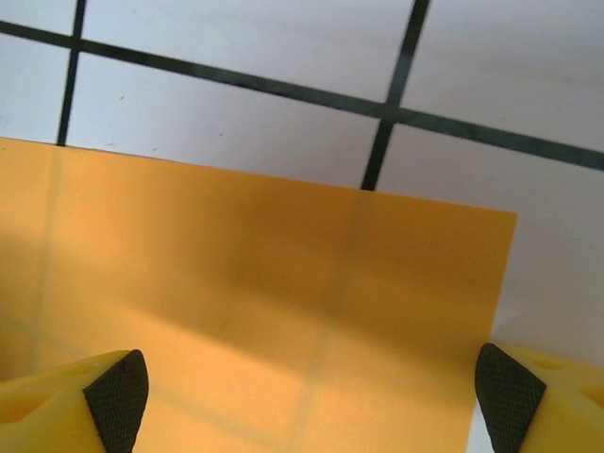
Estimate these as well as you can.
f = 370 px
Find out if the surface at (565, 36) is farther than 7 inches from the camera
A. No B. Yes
A

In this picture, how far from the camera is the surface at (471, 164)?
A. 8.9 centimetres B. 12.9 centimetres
A

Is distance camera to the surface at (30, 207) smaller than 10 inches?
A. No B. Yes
B

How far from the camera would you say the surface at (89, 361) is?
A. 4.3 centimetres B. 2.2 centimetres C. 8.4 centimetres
C

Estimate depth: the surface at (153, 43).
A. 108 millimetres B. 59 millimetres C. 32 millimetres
A

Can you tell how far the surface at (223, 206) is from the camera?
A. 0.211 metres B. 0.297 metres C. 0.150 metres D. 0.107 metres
D

